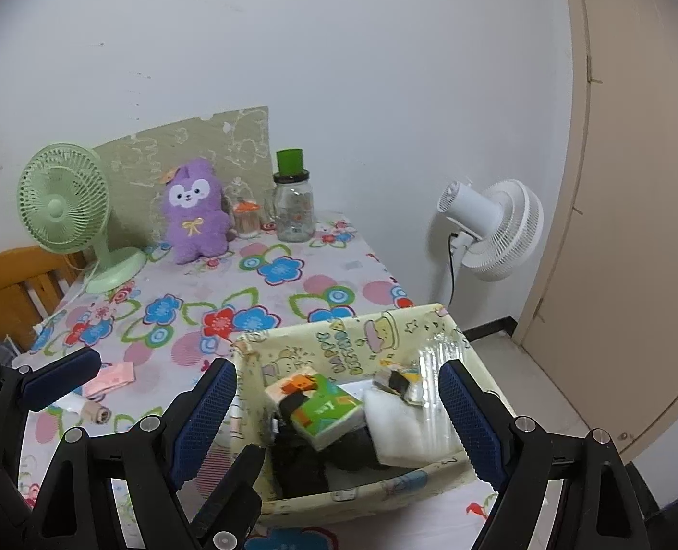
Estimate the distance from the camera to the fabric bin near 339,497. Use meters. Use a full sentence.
The fabric bin near 339,497 appears at a camera distance of 0.131 m.
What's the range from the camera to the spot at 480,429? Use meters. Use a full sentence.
From the viewpoint of this photo, the spot at 480,429 is 0.071 m away.
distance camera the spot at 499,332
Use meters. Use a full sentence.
The spot at 499,332 is at a depth of 1.336 m.
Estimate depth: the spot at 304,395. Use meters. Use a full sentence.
Along the camera's viewing axis, the spot at 304,395 is 0.228 m out.
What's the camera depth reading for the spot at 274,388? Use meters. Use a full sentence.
The spot at 274,388 has a depth from the camera of 0.239 m.
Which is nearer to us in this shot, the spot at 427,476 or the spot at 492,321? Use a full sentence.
Of the spot at 427,476 and the spot at 492,321, the lower depth value goes to the spot at 427,476.
